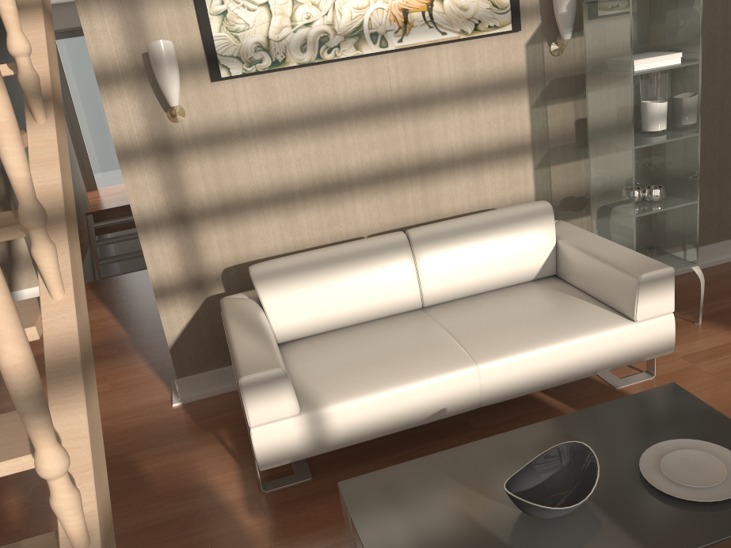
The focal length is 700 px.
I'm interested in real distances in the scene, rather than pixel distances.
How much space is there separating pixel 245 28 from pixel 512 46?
4.32ft

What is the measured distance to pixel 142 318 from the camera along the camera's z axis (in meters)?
4.77

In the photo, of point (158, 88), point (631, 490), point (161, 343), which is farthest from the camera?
point (161, 343)

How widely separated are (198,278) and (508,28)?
1951mm

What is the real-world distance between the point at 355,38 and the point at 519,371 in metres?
1.70

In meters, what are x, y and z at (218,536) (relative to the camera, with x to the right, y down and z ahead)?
(-0.53, 0.95, 2.56)

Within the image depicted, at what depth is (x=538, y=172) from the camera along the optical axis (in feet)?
12.3

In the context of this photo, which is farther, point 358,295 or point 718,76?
point 718,76

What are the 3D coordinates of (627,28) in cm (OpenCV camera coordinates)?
(112, -105, 298)

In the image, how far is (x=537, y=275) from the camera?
3335 millimetres

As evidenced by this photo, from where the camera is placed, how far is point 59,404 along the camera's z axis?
1.40 m

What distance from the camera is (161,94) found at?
3.14 meters

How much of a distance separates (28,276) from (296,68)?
3243 mm

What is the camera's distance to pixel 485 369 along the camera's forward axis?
2.69m

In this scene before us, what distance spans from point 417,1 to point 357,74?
1.44 ft

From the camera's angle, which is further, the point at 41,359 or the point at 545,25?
the point at 41,359

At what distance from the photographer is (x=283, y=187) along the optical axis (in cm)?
340

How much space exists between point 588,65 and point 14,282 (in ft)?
14.4

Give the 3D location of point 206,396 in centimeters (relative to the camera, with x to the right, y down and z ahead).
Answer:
(-81, 62, 356)

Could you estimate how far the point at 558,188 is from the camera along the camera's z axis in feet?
12.5

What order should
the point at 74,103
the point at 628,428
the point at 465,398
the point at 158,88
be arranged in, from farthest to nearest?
the point at 74,103
the point at 158,88
the point at 465,398
the point at 628,428

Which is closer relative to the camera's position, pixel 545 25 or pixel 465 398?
pixel 465 398

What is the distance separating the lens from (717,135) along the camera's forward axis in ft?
13.1
